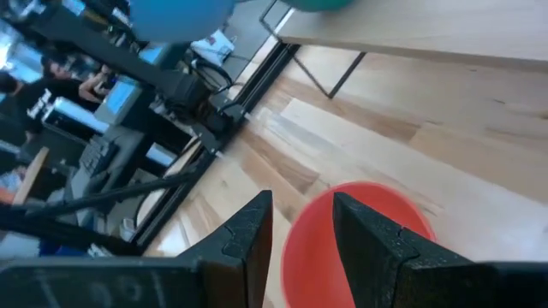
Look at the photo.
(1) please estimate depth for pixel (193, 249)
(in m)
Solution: About 0.063 meters.
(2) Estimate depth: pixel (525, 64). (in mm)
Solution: About 159 millimeters.
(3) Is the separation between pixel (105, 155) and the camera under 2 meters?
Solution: Yes.
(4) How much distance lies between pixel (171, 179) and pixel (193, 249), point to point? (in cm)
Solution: About 59.5 centimeters.
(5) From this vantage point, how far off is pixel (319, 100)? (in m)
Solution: About 0.503 meters.
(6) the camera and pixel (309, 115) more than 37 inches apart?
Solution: No.
